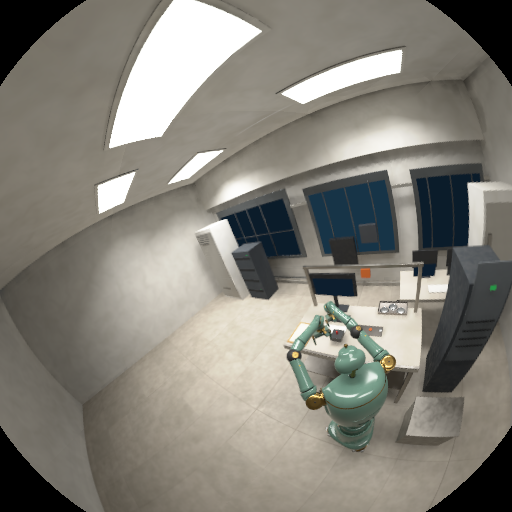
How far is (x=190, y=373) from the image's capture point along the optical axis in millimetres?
2706

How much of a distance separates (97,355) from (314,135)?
6.146m

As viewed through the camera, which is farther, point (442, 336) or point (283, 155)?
point (283, 155)

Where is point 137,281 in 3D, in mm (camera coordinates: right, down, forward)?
(-2736, 589, 3648)

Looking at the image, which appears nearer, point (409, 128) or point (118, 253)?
point (409, 128)

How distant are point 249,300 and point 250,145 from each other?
346.5 cm

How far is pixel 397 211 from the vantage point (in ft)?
7.700

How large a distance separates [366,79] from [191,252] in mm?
5043

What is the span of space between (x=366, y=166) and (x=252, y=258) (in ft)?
9.092

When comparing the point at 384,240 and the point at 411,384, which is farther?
the point at 384,240

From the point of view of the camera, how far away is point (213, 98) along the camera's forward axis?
46.28 inches

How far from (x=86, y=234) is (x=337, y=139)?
5.074m

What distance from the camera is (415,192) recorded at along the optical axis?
1.852m

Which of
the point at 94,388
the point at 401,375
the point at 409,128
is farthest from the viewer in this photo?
the point at 94,388

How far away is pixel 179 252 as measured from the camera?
4.488m

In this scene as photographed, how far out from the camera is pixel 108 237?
3.172 metres

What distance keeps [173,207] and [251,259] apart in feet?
8.259

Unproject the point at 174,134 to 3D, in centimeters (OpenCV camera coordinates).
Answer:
(-87.6, -130.6, 155.9)

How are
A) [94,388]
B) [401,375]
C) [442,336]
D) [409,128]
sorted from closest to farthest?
1. [442,336]
2. [401,375]
3. [409,128]
4. [94,388]

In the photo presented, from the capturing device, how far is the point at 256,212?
154.36 inches

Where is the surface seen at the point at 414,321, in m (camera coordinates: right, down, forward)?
(1.461, 0.604, 1.190)

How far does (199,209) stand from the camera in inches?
195.00

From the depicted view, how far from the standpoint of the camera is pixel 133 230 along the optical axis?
361.8cm
